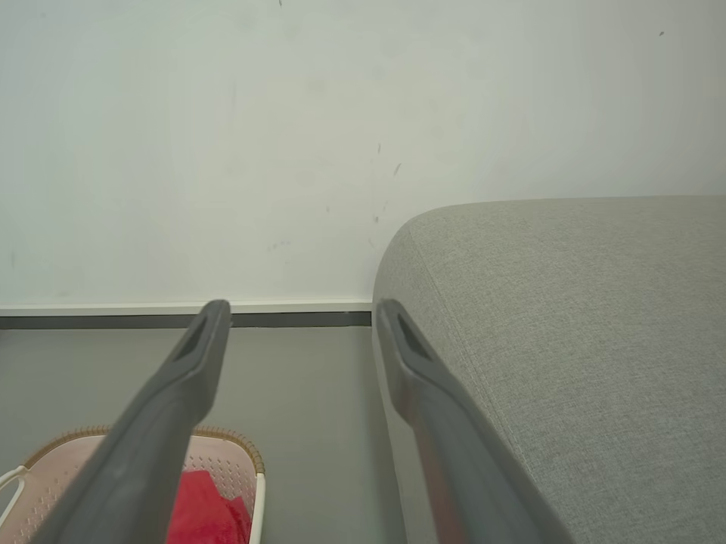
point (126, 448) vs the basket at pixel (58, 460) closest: point (126, 448)
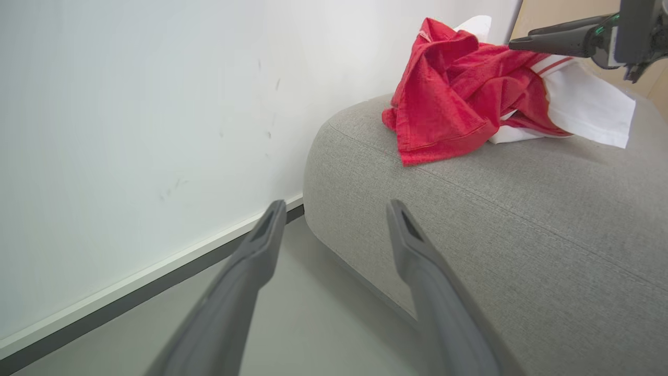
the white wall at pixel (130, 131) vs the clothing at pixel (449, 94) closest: clothing
